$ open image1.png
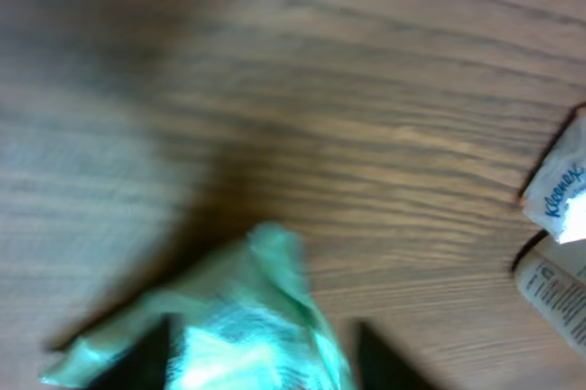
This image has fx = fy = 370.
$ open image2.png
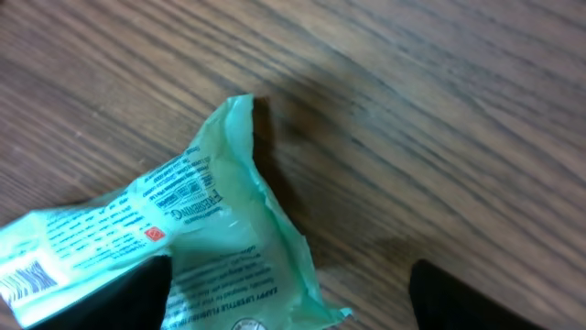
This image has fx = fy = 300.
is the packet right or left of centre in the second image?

Left

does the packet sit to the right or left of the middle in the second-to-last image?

Right

